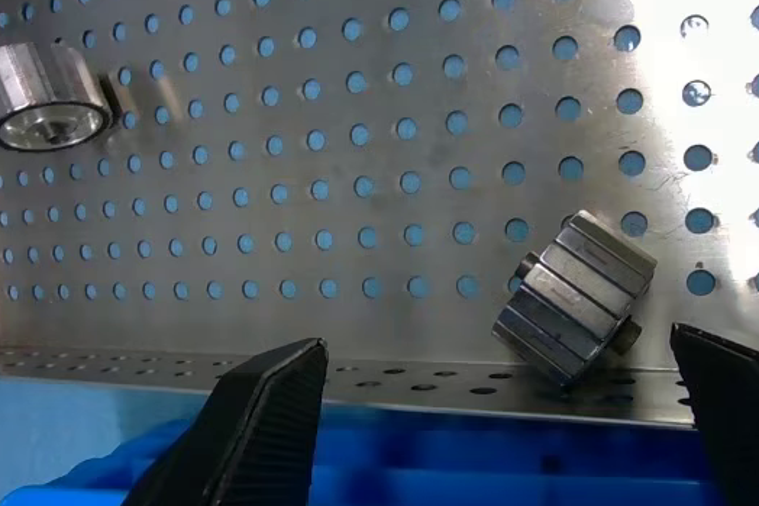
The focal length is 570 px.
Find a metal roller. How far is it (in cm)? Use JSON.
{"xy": [44, 102], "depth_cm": 21.1}
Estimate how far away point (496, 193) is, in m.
0.18
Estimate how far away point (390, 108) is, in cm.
19.3
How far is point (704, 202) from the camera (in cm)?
16.3
